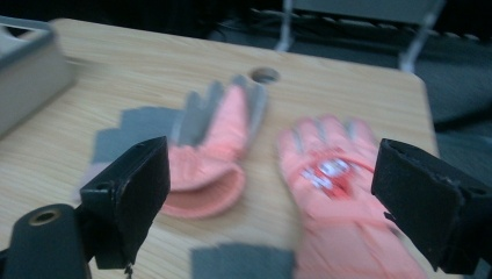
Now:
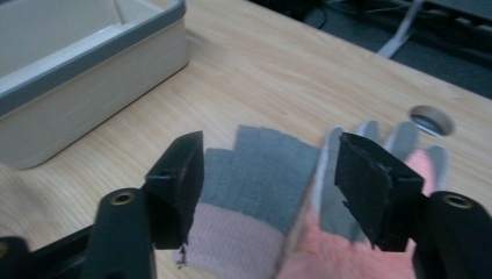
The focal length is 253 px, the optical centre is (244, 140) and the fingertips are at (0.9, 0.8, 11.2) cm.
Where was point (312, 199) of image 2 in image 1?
[173, 135]
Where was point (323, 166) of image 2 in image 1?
[182, 117]
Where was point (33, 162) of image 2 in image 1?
out of view
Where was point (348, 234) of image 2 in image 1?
[191, 142]
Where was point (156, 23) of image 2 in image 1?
[23, 51]
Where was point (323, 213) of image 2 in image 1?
[178, 138]
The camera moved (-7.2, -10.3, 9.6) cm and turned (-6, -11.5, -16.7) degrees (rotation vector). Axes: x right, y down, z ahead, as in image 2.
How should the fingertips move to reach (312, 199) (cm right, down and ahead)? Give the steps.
In image 1: (173, 135)
Lens distortion: small
With the camera's turn undone = (173, 135) rotated by (6, 11.5, 16.7) degrees = (232, 97)
Shift in y = 97 - 199 = -102 px
Pixels from centre = 97 - 140 = -43 px
Depth = (focal length * move down - pixels from centre * move ahead) / shift = (253 * (-10.3) - (-43) * 9.6) / (-102) = (-2605.9 - (-412.8)) / (-102) = -2193.1 / (-102) = 21.5 cm
Right of the camera = (x - centre x) * depth / focal length = (312 - 244) * 21.5 / 253 = 5.8 cm
Down from the camera = (y - centre y) * depth / focal length = (199 - 140) * 21.5 / 253 = 5.0 cm
Offset = (right, down, depth) - fingertips = (5.8, 5.0, 21.5) - (0.9, 0.8, 11.2) = (4.9, 4.2, 10.3) cm
Would closing now pinch that exact spot? no
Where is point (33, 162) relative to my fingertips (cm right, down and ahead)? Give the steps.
In image 1: out of view, so can't triangulate
Depth ≈ 25.2 cm
Right of the camera ≈ -21.4 cm
Down from the camera ≈ 2.2 cm
Offset = (right, down, depth) - fingertips = (-21.4, 2.2, 25.2) - (0.9, 0.8, 11.2) = (-22.3, 1.4, 14.0) cm
Would closing now pinch that exact spot? no
